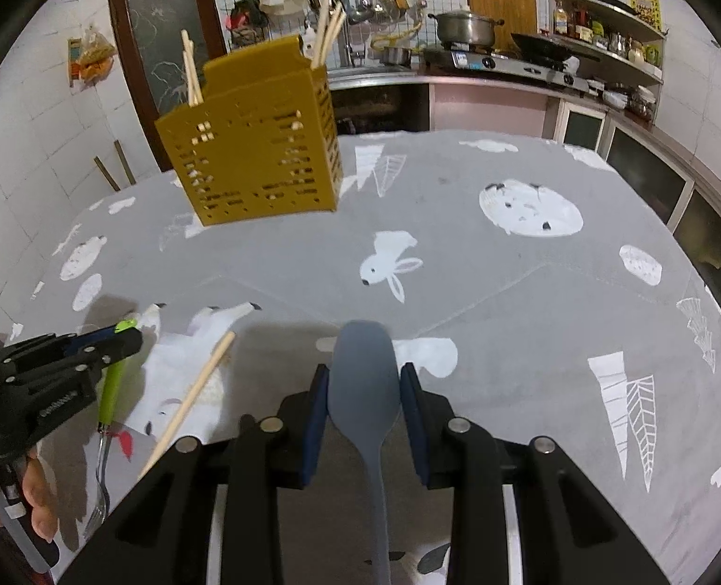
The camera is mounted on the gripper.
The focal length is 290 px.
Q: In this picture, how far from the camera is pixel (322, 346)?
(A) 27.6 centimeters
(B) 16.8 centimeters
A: B
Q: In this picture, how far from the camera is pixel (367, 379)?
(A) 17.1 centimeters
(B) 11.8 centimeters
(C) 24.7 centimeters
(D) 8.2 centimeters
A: B
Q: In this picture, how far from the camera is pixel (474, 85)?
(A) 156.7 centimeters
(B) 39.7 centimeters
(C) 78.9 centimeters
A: C
